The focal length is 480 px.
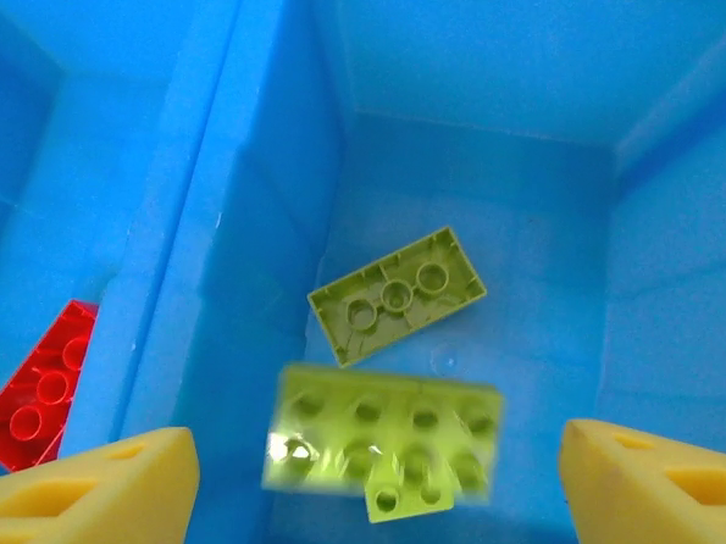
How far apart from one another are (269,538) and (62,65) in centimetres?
24.3

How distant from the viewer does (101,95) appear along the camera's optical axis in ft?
0.791

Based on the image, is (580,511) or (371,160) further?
(371,160)

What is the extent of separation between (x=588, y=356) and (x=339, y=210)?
0.413ft

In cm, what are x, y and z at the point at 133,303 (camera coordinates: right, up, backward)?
(-5.0, -0.7, -10.5)

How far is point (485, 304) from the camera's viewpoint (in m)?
0.207

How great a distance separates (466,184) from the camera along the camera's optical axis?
8.61 inches

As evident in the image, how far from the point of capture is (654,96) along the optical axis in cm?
17.6

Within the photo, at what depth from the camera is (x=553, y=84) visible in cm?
18.2

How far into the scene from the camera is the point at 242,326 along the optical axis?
13.0 centimetres

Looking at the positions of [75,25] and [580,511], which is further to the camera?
[75,25]

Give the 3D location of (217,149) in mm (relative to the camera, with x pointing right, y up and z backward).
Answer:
(-34, 29, -111)

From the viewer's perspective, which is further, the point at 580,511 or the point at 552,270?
the point at 552,270

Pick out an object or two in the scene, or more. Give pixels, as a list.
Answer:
- blurred lime brick (383,442)

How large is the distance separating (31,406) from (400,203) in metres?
0.174

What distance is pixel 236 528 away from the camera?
0.500 feet

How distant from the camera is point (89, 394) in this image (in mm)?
101

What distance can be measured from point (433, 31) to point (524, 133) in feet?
0.248
